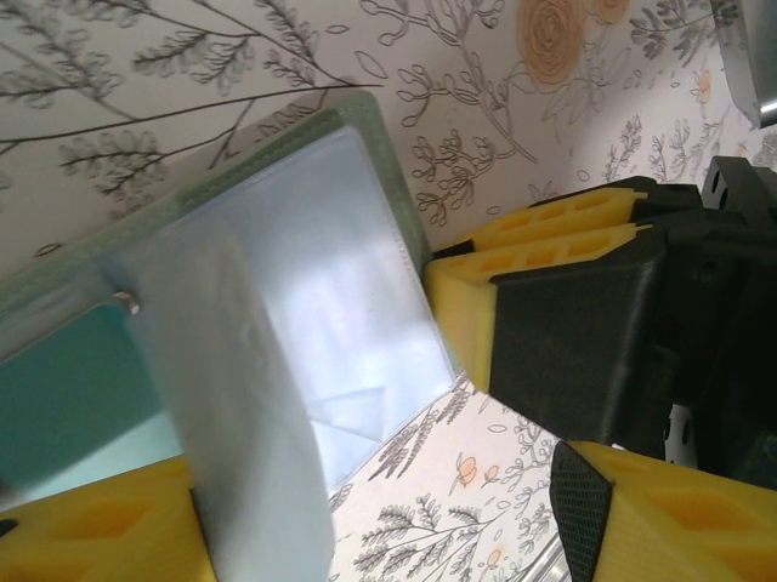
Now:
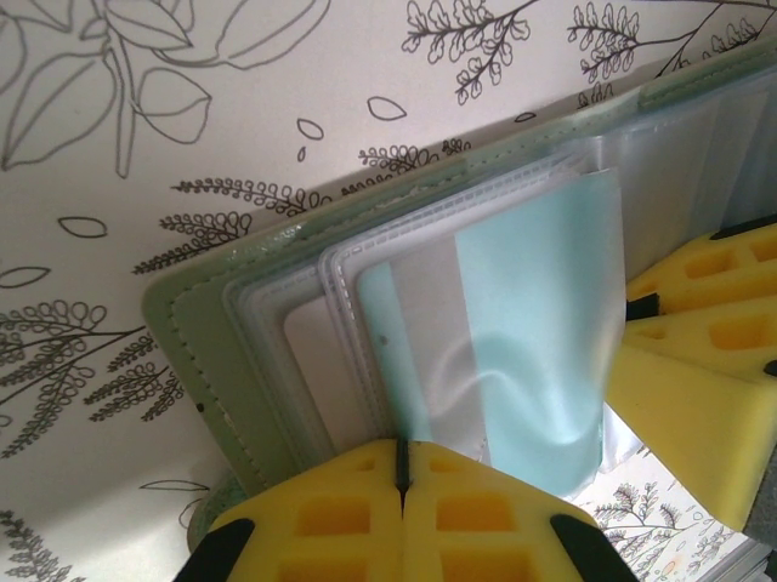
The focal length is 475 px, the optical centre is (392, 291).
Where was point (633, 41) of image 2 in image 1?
[156, 154]
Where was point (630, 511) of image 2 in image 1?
[410, 526]
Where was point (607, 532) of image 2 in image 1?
[391, 552]
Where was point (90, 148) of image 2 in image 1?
out of view
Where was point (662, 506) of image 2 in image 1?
[450, 510]
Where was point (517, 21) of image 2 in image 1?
out of view
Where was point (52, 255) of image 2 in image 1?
out of view
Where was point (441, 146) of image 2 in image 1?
out of view
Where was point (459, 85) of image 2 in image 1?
out of view
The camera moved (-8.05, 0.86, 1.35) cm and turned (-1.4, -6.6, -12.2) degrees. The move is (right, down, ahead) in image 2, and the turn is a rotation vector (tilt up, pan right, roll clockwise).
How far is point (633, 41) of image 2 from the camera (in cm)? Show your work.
Match in image 1: (156, 154)
Lens distortion: small
Corrected for the turn = (156, 154) rotated by (1.4, 6.6, 12.2) degrees = (252, 108)
Parallax in x = 252 - 633 = -381 px
Pixels from centre = 252 - 392 = -140 px
Depth = (focal length * move right - pixels from centre * move ahead) / parallax = (475 * (-8.05) - (-140) * 1.35) / (-381) = (-3823.75 - (-189)) / (-381) = -3634.75 / (-381) = 9.5 cm
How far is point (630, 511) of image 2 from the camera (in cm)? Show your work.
Match in image 1: (410, 526)
Lens distortion: small
Corrected for the turn = (410, 526) rotated by (1.4, 6.6, 12.2) degrees = (416, 517)
Parallax in x = 416 - 630 = -214 px
Pixels from centre = 416 - 392 = 24 px
Depth = (focal length * move right - pixels from centre * move ahead) / parallax = (475 * (-8.05) - 24 * 1.35) / (-214) = (-3823.75 - 32.4) / (-214) = -3856.15 / (-214) = 18.0 cm
